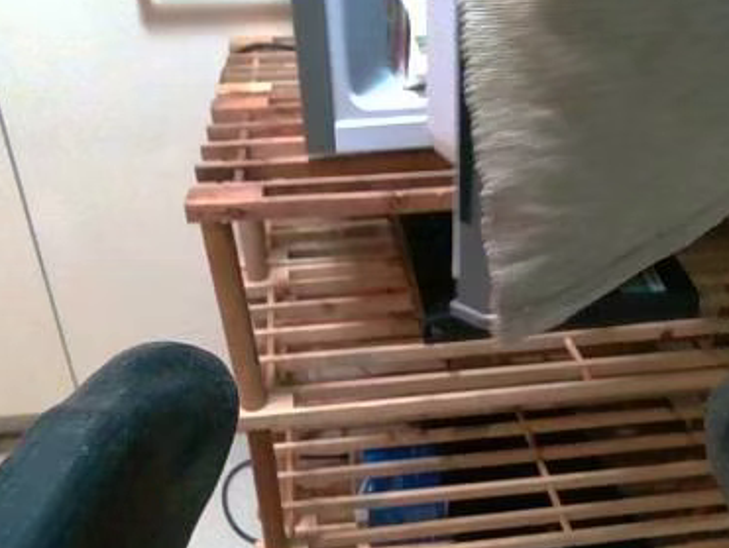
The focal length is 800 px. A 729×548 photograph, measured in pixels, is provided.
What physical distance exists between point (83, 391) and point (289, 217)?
0.455 m

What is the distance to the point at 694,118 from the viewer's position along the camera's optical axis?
399mm

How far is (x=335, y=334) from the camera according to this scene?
2.436ft

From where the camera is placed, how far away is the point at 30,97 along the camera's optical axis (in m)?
0.987

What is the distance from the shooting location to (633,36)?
1.134 feet

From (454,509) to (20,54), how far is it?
72.6cm

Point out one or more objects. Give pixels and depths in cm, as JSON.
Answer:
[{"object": "beige woven cloth", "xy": [641, 63], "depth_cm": 35.7}]

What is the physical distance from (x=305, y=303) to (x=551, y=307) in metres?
0.425

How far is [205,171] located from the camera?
597 millimetres

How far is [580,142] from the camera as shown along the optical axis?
0.353m

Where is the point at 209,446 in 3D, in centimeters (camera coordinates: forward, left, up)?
(9.7, 1.9, -2.1)

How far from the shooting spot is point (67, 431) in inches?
2.90

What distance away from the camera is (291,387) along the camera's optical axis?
0.660 meters

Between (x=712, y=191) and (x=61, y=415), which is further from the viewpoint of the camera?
(x=712, y=191)

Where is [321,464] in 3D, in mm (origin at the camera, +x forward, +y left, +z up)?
(847, 46, -204)

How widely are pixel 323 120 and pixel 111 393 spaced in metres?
0.506

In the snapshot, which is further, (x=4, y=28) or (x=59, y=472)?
(x=4, y=28)

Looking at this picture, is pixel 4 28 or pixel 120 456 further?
pixel 4 28
